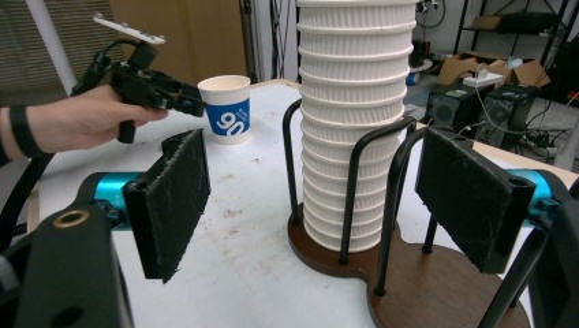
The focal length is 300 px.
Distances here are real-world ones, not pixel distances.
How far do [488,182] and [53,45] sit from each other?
2.317 metres

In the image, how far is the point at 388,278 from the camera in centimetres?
23.3

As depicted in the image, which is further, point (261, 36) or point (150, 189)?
point (261, 36)

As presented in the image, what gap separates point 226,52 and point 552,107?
2.425m

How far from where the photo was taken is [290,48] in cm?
152.6

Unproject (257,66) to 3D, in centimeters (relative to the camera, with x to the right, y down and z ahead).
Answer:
(-23.4, -71.6, 218.5)

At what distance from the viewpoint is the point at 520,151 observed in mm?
1638

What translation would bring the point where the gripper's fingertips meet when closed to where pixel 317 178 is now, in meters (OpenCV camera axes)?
(0.013, 0.005, 0.122)

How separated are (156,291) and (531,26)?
317.4 centimetres

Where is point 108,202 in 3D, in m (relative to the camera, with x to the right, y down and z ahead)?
(-0.046, 0.010, 0.076)

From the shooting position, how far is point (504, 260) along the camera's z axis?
2.94 inches

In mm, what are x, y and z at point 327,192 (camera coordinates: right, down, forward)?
(29, 22, 231)

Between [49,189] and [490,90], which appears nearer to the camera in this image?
[49,189]

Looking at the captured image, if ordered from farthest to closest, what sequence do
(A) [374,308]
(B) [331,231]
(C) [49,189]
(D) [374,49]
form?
(C) [49,189] → (B) [331,231] → (A) [374,308] → (D) [374,49]

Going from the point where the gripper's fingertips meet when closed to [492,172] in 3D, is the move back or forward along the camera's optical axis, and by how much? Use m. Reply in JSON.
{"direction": "back", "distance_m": 0.038}

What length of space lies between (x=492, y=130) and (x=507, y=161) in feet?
4.434

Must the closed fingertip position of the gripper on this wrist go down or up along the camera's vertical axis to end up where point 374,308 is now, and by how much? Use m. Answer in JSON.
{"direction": "down", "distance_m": 0.097}

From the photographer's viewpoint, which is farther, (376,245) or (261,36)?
(261,36)

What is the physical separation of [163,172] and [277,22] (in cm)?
146.1

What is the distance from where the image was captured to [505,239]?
0.072m

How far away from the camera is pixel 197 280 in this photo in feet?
0.829

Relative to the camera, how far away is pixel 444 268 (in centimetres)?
23.9

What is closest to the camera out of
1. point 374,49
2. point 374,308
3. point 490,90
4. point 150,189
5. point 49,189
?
point 150,189

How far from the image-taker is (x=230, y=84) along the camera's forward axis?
485 mm

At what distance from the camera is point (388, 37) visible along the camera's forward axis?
174mm

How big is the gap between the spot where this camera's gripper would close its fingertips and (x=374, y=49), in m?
0.106

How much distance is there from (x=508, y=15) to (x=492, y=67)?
825 millimetres
